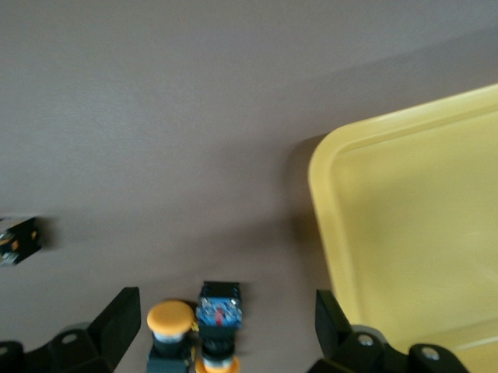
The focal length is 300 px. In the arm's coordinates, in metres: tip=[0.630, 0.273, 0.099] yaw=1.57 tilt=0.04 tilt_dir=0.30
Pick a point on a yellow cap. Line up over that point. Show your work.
Yellow cap: pixel (170, 318)
Where the gripper would land: (235, 238)
Offset right in the image ≈ -0.056 m
Offset up in the image ≈ -0.064 m
Image right, in the arm's axes = (cos(yaw), sin(yaw)) = (cos(1.57), sin(1.57)) = (0.001, 1.000)
Image up, in the arm's axes = (-sin(yaw), cos(yaw)) = (-1.000, 0.001)
Move = offset right · image right + offset up · image up = -0.056 · (0.001, 1.000) + (-0.064) · (-1.000, 0.001) = (0.064, -0.056) m
New position = tip + move = (0.630, 0.273) + (0.064, -0.056) = (0.694, 0.217) m
Distance to move = √(0.064² + (-0.056)²) = 0.085 m
Lined up to begin with (within 0.02 m)? 0.085 ≥ 0.02, so no
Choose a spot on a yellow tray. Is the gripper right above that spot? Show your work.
Yellow tray: pixel (403, 182)
Where the gripper would land: (235, 238)
Offset right in the image ≈ 0.144 m
Offset up in the image ≈ 0.047 m
Image right, in the arm's axes = (cos(yaw), sin(yaw)) = (cos(1.57), sin(1.57)) = (0.001, 1.000)
Image up, in the arm's axes = (-sin(yaw), cos(yaw)) = (-1.000, 0.001)
Move = offset right · image right + offset up · image up = 0.144 · (0.001, 1.000) + 0.047 · (-1.000, 0.001) = (-0.047, 0.144) m
New position = tip + move = (0.630, 0.273) + (-0.047, 0.144) = (0.583, 0.417) m
Distance to move = √((-0.047)² + 0.144²) = 0.151 m
Lined up (within 0.02 m)? 0.151 ≥ 0.02, so no
